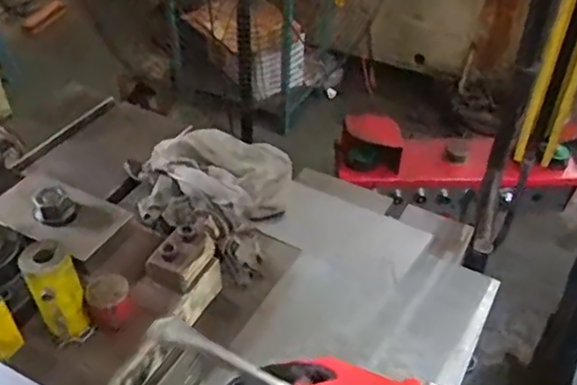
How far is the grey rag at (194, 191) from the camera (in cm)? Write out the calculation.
Edges: (128, 159), (277, 218)
Actual size ≈ 23.5 cm
Size in pixels = √((277 − 128)² + (218 − 159)²) = 160 px
Focal length ≈ 580 px
Depth = focal length × actual size ÷ size in pixels = 580 × 23.5 ÷ 160 = 85.2 cm
